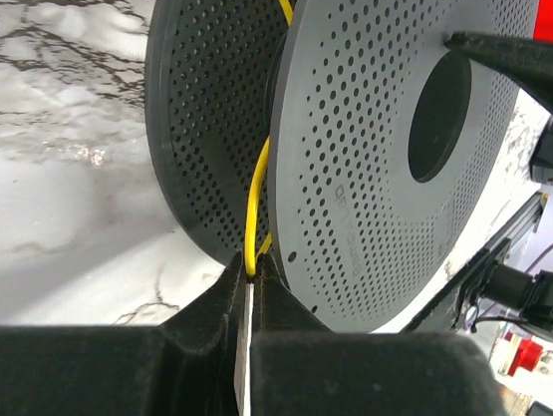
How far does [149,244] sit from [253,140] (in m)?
0.06

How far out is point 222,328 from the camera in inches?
3.08

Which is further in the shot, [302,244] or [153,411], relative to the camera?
[302,244]

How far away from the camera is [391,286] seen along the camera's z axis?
17.9 cm

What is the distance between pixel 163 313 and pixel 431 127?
143 millimetres

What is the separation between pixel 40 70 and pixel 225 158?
0.236ft

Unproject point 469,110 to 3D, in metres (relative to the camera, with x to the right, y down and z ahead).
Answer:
(0.089, -0.045, 0.181)

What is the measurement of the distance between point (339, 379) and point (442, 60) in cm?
14.2

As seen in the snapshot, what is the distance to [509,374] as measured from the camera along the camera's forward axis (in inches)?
58.82

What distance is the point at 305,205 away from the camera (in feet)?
0.36

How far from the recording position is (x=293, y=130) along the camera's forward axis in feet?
0.32

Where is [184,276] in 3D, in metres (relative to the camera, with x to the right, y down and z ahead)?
(-0.042, 0.031, 0.177)

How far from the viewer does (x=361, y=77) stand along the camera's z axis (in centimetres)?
10.8

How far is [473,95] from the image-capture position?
0.18 meters

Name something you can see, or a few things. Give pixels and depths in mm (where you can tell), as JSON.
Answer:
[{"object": "thin yellow cable", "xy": [265, 161]}, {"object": "grey spool", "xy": [378, 150], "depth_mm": 128}]

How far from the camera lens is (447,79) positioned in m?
0.16

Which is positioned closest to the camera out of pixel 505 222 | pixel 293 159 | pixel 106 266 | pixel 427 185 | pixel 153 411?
pixel 153 411

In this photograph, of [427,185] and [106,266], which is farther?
[427,185]
